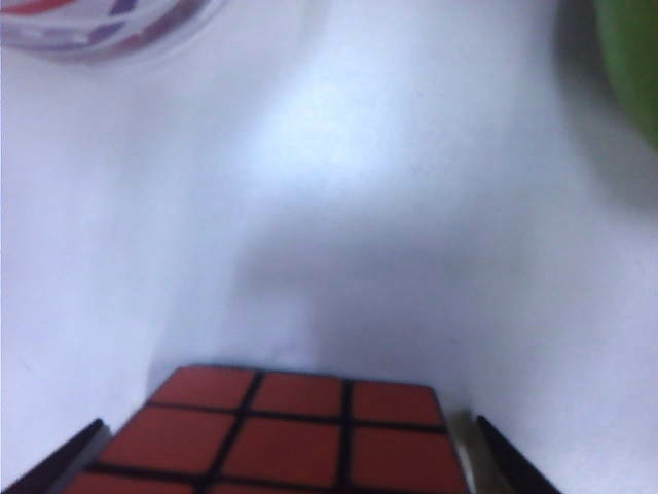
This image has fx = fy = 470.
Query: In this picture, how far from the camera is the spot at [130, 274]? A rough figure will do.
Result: 10 cm.
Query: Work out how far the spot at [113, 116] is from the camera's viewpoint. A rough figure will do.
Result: 10 cm.
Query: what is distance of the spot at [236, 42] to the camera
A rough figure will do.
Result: 9 cm.
